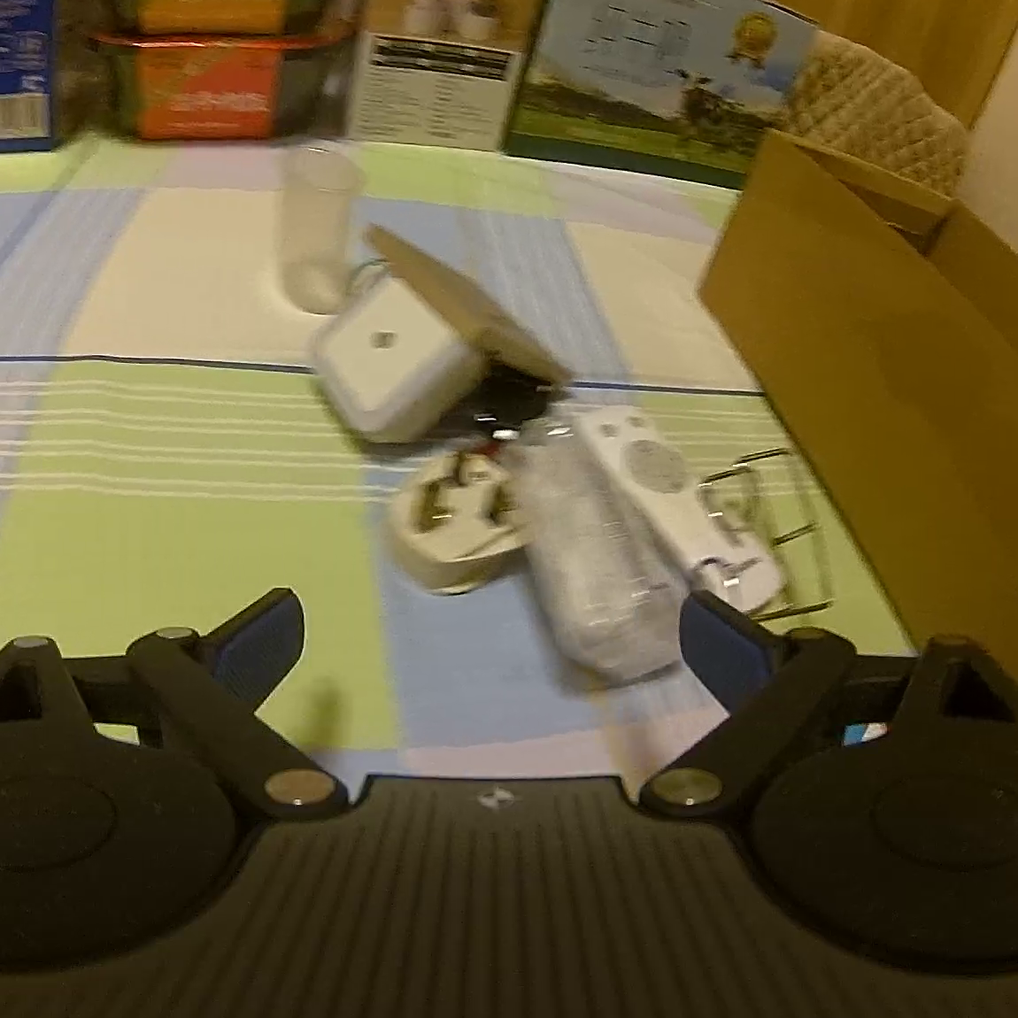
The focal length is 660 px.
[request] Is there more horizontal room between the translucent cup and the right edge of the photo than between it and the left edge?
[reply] yes
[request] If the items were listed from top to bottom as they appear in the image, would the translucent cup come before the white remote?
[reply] yes
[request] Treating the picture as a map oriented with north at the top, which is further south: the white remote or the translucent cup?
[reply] the white remote
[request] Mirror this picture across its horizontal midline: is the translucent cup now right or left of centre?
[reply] left
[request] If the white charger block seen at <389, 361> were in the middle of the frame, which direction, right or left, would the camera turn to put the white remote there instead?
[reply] right
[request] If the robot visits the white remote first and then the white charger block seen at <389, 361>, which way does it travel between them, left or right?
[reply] left
